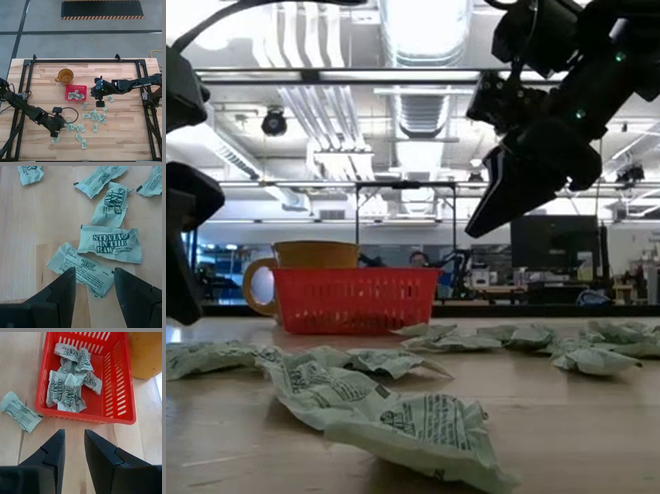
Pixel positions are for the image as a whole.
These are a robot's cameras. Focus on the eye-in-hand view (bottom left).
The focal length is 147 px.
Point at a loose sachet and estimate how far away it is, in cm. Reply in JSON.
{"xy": [20, 411], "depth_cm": 19.0}
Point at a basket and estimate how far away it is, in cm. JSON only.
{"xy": [101, 377], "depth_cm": 24.0}
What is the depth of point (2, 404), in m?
0.19
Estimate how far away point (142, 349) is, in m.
0.21
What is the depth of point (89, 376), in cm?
21.7
